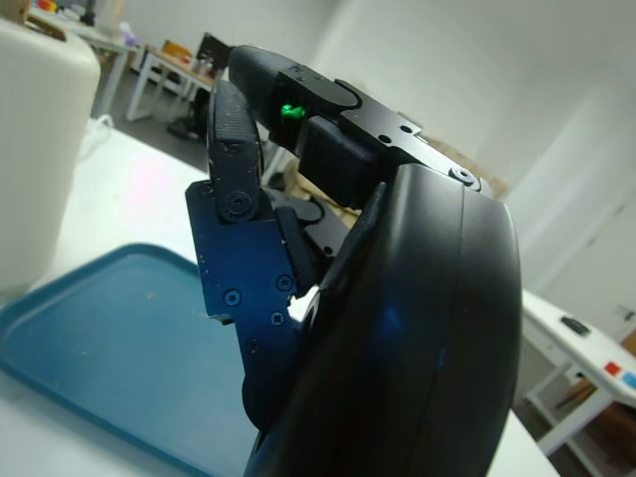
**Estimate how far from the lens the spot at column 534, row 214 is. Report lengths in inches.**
about 117.5 inches

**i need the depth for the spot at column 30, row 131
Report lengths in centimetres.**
about 16.0 centimetres

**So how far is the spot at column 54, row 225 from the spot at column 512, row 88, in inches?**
about 158.1 inches

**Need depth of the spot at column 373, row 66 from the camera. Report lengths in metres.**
about 3.123 metres

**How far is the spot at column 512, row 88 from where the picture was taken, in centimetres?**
about 310.6 centimetres

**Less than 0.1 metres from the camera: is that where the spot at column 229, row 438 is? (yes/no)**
no

